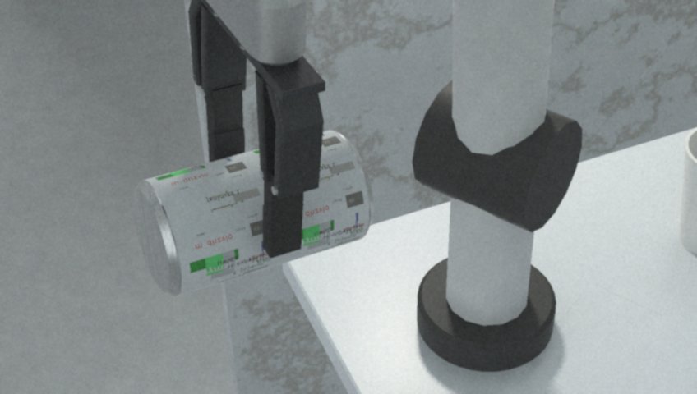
Relative to the camera, the can at column 226, row 217 sits at a depth of 0.65 m.
Relative to the camera, the spot at pixel column 187, row 58 sits at a depth of 2.90 m.
Relative to the camera, the spot at pixel column 456, row 277 sits at a depth of 1.03 m.
Relative to the camera, the spot at pixel column 540, row 247 sits at a depth of 1.17 m.
Relative to the camera, the spot at pixel column 11, row 356 sits at a depth of 2.21 m.
Relative to the camera, the spot at pixel column 262, row 313 sits at a depth of 1.53 m.
Looking through the camera, the spot at pixel column 428, row 344 is about 1.07 m away.
